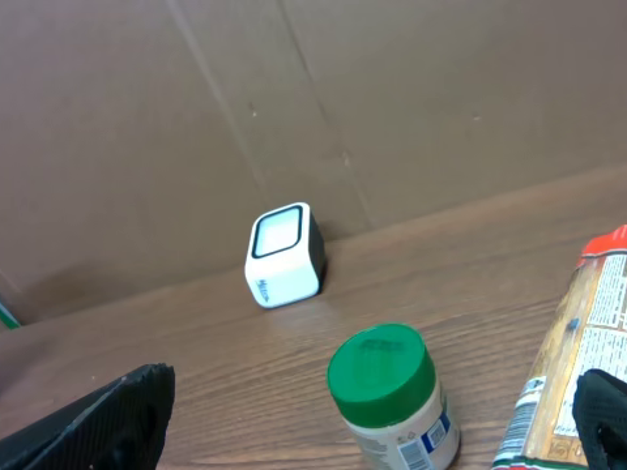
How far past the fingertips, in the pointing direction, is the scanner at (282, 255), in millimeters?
393 mm
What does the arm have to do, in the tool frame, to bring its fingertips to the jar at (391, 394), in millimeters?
9 mm right, 108 mm down and 104 mm forward
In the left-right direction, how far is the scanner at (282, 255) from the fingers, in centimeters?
11.5 cm left
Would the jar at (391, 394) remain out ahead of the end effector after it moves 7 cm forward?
yes
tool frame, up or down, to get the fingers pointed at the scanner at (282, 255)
down
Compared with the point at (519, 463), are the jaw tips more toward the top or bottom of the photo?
top
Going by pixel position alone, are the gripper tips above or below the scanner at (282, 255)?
below
